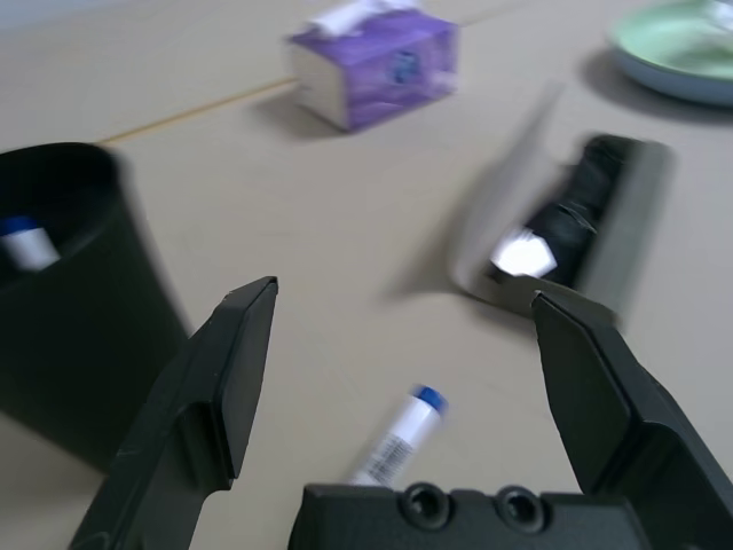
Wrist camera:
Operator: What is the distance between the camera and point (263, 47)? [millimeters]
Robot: 543
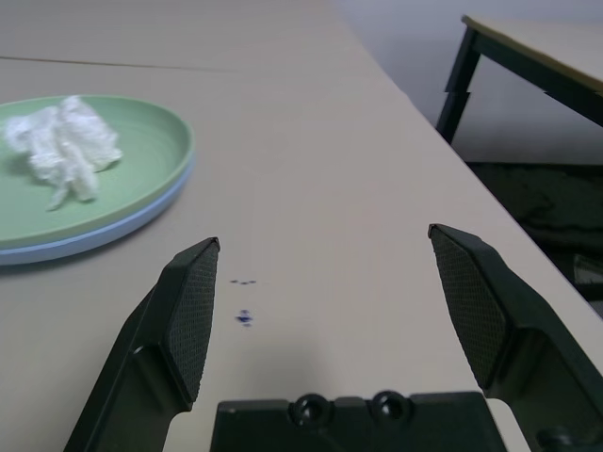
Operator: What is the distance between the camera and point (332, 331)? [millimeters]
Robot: 204
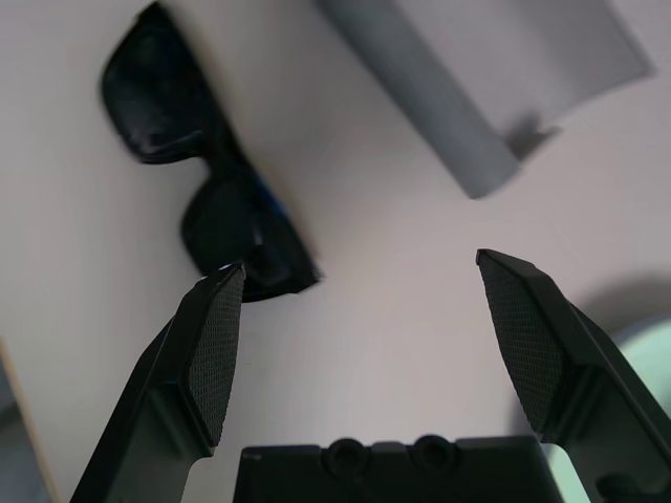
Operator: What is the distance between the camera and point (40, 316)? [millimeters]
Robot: 197
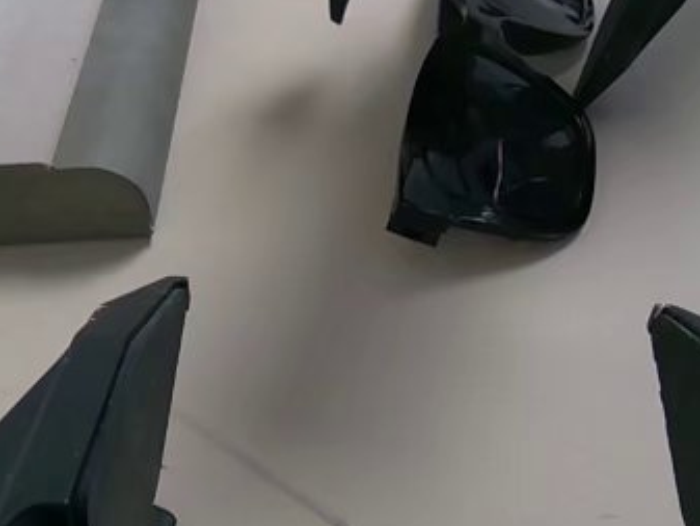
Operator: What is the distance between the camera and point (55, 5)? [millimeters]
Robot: 300
